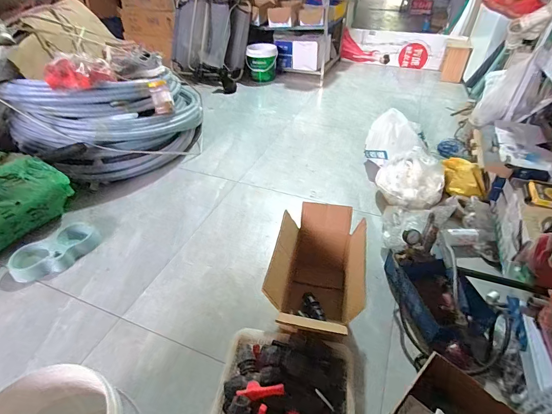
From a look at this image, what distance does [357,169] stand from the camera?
1.69 meters

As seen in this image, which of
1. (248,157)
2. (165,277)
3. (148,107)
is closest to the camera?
(165,277)

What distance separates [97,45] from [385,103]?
1964 mm

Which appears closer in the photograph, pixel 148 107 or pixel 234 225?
pixel 234 225

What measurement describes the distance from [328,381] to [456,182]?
1.10 meters

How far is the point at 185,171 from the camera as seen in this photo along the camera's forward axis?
5.547ft

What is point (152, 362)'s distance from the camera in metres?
0.89

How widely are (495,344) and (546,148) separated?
82.7 cm

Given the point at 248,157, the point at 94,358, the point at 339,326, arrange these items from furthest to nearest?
the point at 248,157, the point at 94,358, the point at 339,326

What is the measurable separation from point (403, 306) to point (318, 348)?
15.24 inches

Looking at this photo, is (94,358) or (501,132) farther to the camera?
(501,132)

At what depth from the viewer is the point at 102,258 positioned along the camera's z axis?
1.18 meters

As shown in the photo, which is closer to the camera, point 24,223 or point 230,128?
point 24,223

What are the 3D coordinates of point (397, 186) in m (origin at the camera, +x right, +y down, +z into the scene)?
(0.525, -0.090, 1.340)

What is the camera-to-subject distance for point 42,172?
1.26 metres

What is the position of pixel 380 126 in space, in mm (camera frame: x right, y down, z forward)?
(521, -400, 1540)

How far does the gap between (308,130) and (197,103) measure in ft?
2.40

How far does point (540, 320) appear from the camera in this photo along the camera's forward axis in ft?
2.72

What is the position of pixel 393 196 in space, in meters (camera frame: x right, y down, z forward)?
(0.516, -0.044, 1.359)

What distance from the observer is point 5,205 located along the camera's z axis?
1.10 meters

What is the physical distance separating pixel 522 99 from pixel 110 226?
1819 mm

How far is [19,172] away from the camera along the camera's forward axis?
122.6 centimetres

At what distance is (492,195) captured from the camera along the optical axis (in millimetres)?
1238
